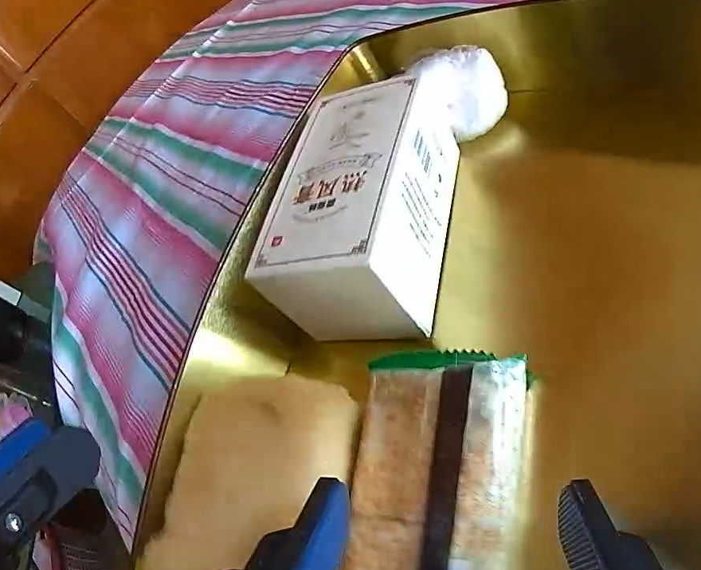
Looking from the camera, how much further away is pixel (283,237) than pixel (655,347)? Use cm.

3.4

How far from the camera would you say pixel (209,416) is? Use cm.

15.5

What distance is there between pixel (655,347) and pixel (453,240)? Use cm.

9.2

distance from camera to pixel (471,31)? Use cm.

20.4

